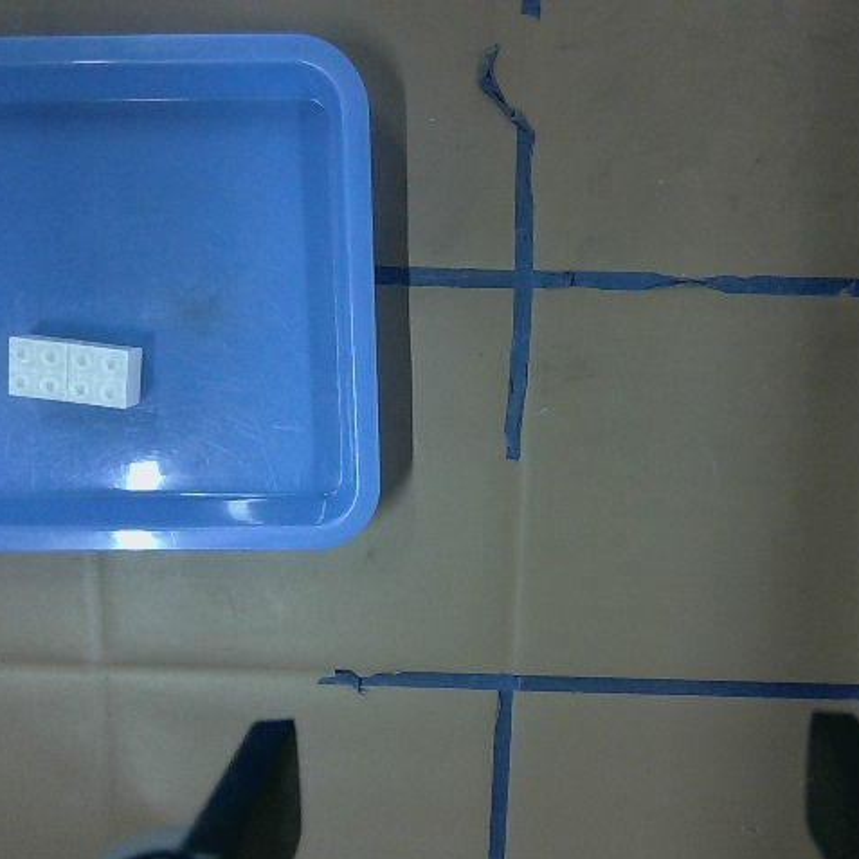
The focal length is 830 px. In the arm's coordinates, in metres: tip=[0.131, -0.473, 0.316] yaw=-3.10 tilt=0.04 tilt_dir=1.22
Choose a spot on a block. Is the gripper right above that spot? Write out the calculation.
Block: at (63, 370)
Where the gripper would land: (517, 462)
Offset right in the image ≈ -0.245 m
Offset up in the image ≈ 0.057 m
Image right, in the arm's axes = (cos(yaw), sin(yaw)) = (cos(-3.10), sin(-3.10)) = (-0.999, -0.042)
Image up, in the arm's axes = (-sin(yaw), cos(yaw)) = (0.042, -0.999)
Move = offset right · image right + offset up · image up = -0.245 · (-0.999, -0.042) + 0.057 · (0.042, -0.999) = (0.247, -0.047) m
Target = tip + move = (0.131, -0.473) + (0.247, -0.047) = (0.378, -0.520) m
Length of the move = √(0.247² + (-0.047)²) = 0.251 m
Lined up (within 0.02 m)? 0.251 ≥ 0.02, so no
